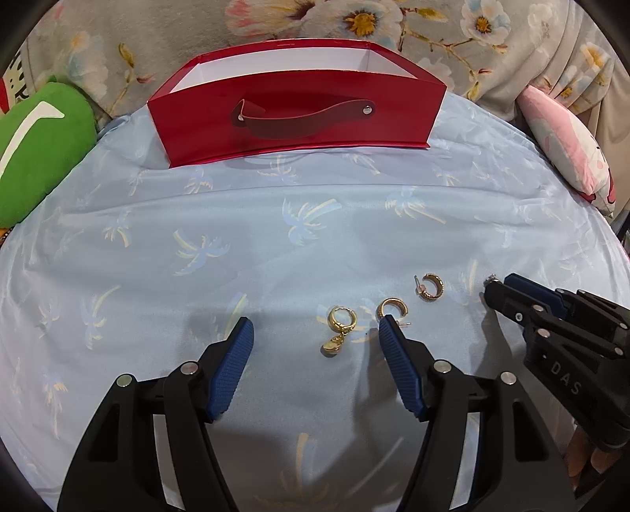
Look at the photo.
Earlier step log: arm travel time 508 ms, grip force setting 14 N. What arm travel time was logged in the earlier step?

508 ms

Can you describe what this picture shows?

Black grippers with blue pads reach over a pale blue patterned cloth with small gold-colored earrings on it, with a red box, cushions and a floral fabric behind.

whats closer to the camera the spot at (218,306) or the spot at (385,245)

the spot at (218,306)

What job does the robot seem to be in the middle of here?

Picking up small jewelry

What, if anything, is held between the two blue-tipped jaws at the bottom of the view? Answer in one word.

Nothing

